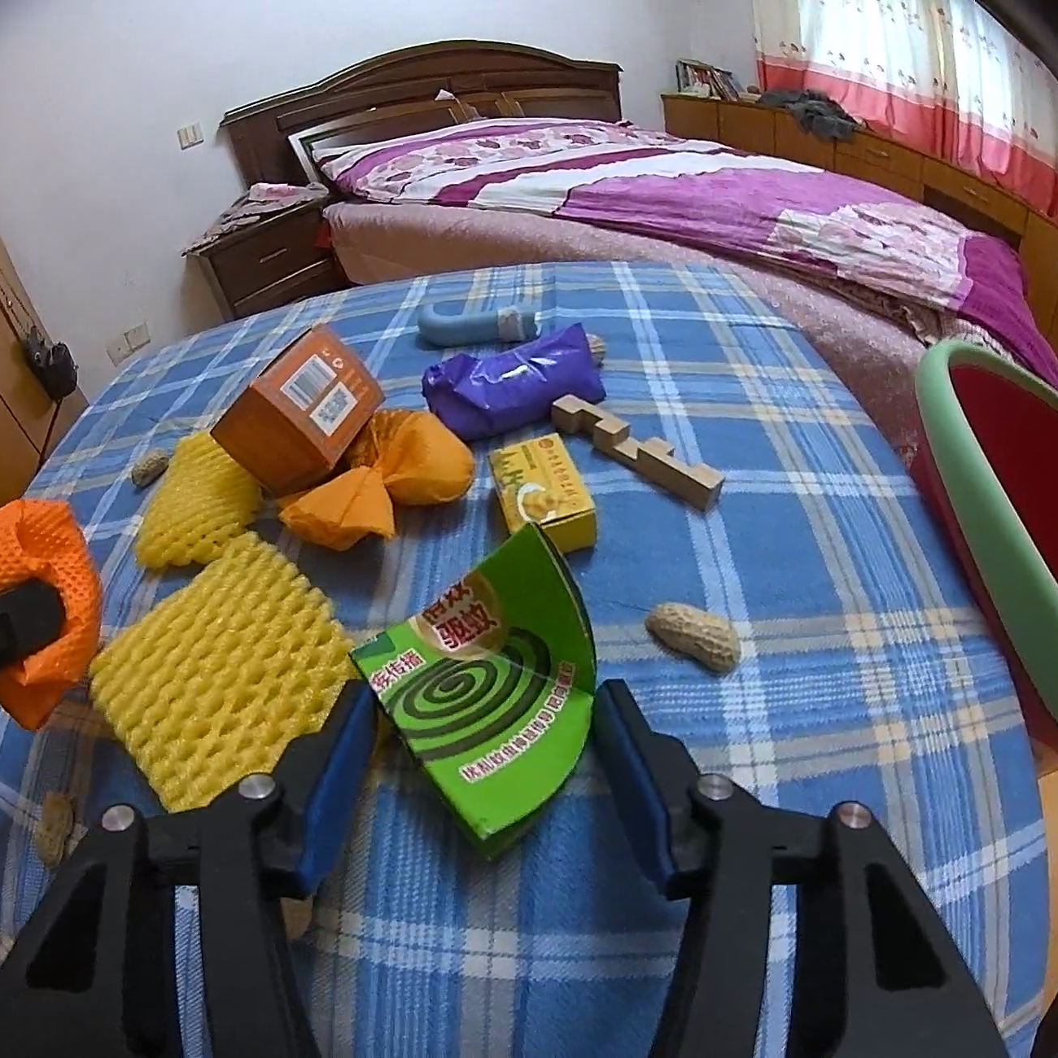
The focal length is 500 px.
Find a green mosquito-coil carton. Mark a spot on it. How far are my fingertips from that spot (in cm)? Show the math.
Where the fingertips would meet: at (487, 703), depth ≈ 12.9 cm
Green mosquito-coil carton: at (490, 692), depth ≈ 11.8 cm
Ahead = object depth - fingertip depth = 11.8 - 12.9 = -1.1 cm
Right of the fingertips ≈ 0.1 cm
Down from the fingertips ≈ -0.6 cm
Straight-line distance = sqrt(ahead^2 + right^2 + down^2) = sqrt((-1.1)^2 + 0.1^2 + (-0.6)^2) = 1.3 cm
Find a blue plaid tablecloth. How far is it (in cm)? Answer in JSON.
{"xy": [767, 505], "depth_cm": 15.9}
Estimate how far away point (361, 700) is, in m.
0.110
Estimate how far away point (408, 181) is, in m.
1.171
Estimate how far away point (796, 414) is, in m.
0.190
